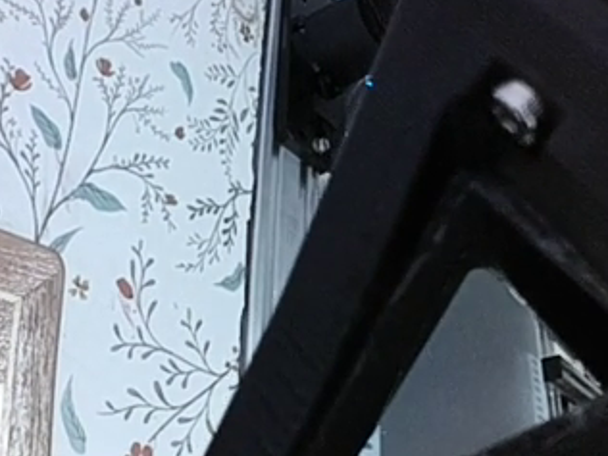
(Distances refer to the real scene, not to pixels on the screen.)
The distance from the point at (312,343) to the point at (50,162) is 9.4 inches.
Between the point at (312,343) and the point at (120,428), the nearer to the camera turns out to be the point at (312,343).
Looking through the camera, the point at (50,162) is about 11.0 inches away.
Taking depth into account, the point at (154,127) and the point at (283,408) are 11.4 inches apart.
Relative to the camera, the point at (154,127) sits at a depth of 13.5 inches.
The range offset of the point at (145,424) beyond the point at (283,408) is 8.0 inches.
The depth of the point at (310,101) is 18.2 inches.
